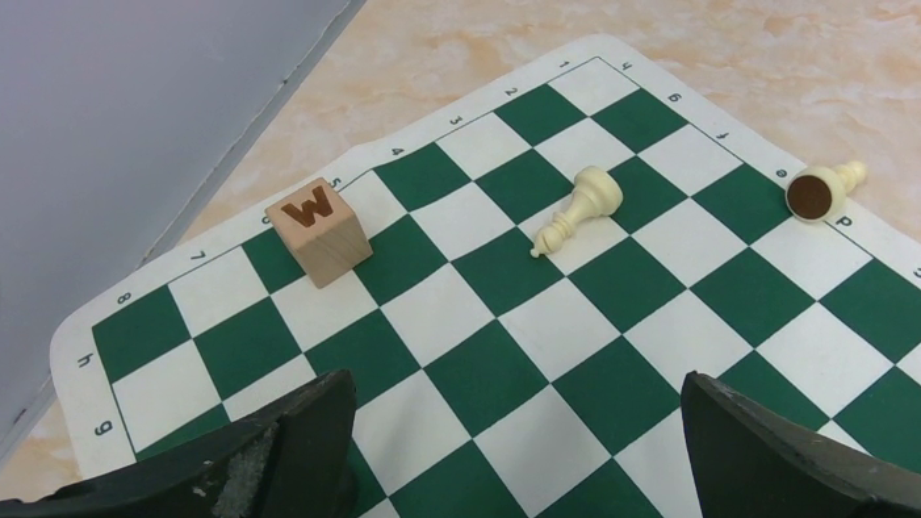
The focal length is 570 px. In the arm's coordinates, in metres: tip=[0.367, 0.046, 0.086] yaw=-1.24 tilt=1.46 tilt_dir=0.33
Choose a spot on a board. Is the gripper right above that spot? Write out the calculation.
Board: at (520, 355)
Going straight down, the gripper lands at: (523, 474)
Gap right in the image: about 0.000 m
Gap up in the image: about 0.049 m
Image right, in the arm's axes = (cos(yaw), sin(yaw)) = (cos(-1.24), sin(-1.24)) = (0.325, -0.946)
Image up, in the arm's axes = (-sin(yaw), cos(yaw)) = (0.946, 0.325)
Move = gap right * image right + gap up * image up = 0.000 * (0.325, -0.946) + 0.049 * (0.946, 0.325) = (0.046, 0.016) m
New position = tip + move = (0.367, 0.046) + (0.046, 0.016) = (0.413, 0.062) m
Distance to move = sqrt(0.046^2 + 0.016^2) = 0.049 m
Lined up (within 0.02 m)? 0.049 >= 0.02, so no
